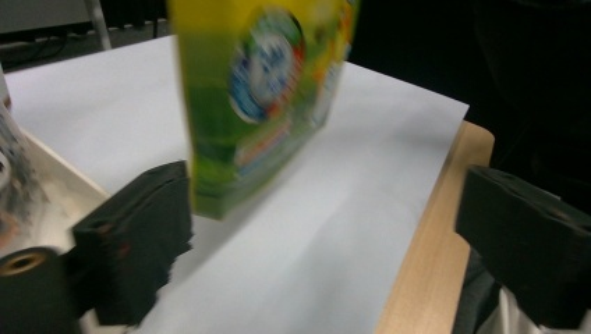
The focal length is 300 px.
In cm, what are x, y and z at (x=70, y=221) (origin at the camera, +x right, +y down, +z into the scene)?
(-16.8, 4.1, 22.4)

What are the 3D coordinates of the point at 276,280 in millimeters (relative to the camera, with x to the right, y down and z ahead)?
(-14, 83, 221)

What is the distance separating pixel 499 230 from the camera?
0.075 metres

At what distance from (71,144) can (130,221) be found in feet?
0.990

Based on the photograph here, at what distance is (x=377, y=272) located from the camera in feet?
0.781

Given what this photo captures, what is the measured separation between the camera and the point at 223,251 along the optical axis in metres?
0.232

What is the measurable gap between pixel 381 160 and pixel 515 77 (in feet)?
0.530

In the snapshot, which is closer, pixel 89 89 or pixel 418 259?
pixel 418 259

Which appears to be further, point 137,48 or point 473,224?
point 137,48

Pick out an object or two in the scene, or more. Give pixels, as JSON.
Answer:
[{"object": "pouch", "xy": [265, 89]}]

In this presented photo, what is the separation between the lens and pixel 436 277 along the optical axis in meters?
0.264

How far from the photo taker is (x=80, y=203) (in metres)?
0.223

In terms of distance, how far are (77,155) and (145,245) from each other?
0.920ft

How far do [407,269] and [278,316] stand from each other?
0.421 ft

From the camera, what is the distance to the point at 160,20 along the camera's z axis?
217.2 centimetres

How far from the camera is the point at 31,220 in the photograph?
0.664 feet

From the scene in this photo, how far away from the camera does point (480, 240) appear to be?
3.17 inches

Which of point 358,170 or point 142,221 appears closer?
point 142,221
